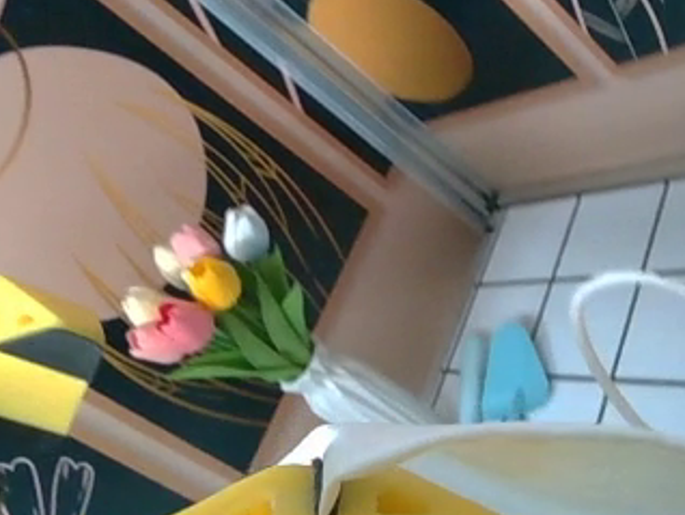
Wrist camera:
Point (160, 315) has a depth from the camera of 0.615m.
Point (423, 218) has a depth from the camera of 0.982m.
Point (358, 455) has a depth from the camera of 0.089m.
Point (78, 16) has a depth from the camera of 0.760m.
Point (408, 151) has a depth from the camera of 0.952m.
Point (227, 113) has a depth from the camera of 0.845m.
